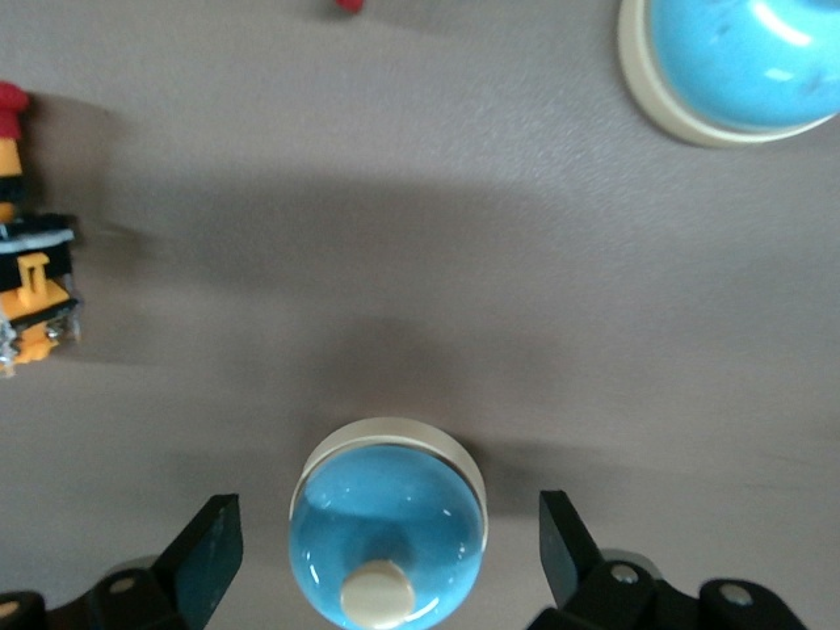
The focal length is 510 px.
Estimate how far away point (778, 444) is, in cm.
15.9
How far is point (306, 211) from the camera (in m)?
0.149
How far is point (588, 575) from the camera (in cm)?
10.9
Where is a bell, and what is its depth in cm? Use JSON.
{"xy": [386, 533], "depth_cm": 13.7}
